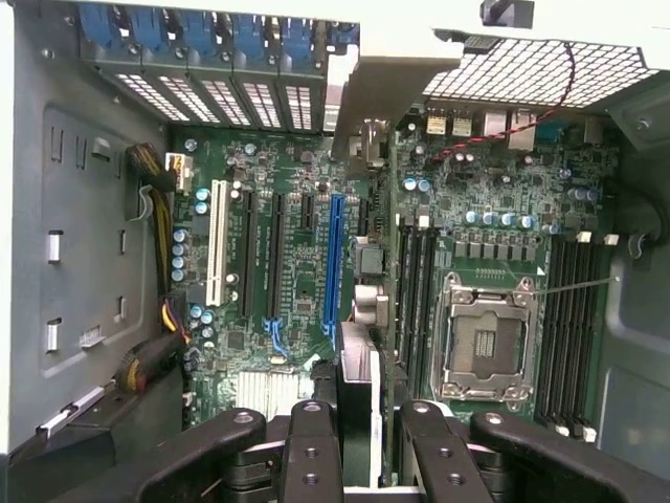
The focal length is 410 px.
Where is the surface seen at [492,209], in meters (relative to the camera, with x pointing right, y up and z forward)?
(0.116, 0.035, 0.299)

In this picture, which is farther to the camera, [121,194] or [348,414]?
[121,194]

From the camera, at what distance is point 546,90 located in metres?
0.233

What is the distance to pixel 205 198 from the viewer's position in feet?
0.927

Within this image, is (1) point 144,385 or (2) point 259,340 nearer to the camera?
(1) point 144,385

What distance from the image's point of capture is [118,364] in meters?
0.237

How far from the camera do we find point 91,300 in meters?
0.205

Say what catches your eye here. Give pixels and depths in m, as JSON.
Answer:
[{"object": "gpu", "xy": [359, 387], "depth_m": 0.118}, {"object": "CPU socket", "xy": [486, 341], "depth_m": 0.303}]

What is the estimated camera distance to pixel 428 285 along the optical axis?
0.297 m

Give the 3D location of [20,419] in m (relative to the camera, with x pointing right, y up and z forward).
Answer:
(-0.121, -0.063, 0.158)

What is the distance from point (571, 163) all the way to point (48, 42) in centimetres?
31.9

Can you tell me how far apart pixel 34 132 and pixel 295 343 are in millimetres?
200

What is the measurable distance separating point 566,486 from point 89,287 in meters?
0.209

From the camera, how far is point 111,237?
22.2cm

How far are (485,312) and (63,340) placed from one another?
0.260 metres

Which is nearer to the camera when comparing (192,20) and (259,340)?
(192,20)

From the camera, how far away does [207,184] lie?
0.290 meters

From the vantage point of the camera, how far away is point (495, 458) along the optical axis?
0.097 m
